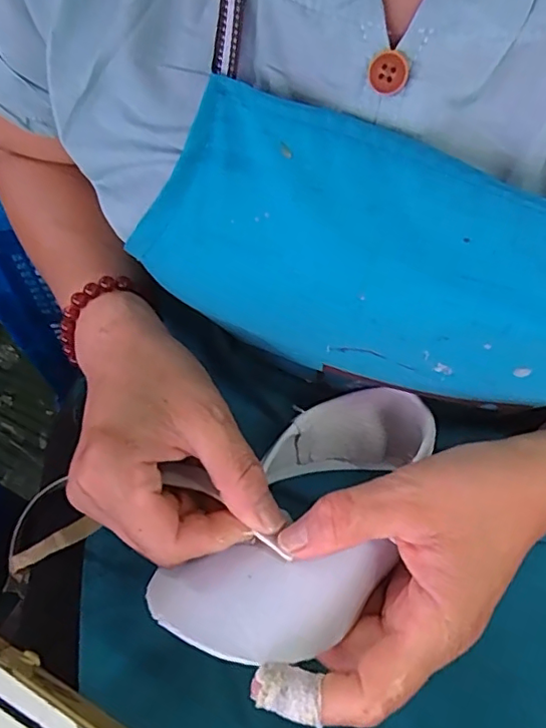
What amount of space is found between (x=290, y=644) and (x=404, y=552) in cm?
5.7

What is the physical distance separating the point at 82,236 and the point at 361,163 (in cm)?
19.5

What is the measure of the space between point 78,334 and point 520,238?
0.688 ft

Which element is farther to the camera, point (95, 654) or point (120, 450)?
point (95, 654)

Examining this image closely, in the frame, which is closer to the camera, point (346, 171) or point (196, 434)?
point (346, 171)

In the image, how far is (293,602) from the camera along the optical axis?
231 mm

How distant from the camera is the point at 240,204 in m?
0.223

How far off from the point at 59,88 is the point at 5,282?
0.543m

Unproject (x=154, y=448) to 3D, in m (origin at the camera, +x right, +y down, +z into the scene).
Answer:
(-0.049, 0.035, 0.236)

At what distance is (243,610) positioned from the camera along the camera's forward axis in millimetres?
229

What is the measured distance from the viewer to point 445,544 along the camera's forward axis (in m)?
0.217

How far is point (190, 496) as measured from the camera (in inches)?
10.75

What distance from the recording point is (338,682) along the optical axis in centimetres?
20.8

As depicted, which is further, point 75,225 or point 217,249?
point 75,225

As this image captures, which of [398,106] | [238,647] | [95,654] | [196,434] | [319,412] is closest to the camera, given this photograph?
[398,106]

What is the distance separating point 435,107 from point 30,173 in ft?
0.883

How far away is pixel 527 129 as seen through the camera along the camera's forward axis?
179mm

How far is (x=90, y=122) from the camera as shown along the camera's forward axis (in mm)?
227

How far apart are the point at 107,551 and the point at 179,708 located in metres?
0.118

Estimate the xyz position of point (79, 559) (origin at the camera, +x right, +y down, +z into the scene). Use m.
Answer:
(-0.137, 0.138, 0.407)

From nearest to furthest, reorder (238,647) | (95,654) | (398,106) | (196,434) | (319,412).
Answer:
(398,106), (238,647), (196,434), (319,412), (95,654)

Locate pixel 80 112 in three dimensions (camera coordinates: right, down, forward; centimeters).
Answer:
(-7.5, -9.8, 22.5)

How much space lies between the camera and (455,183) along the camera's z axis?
17.8 cm
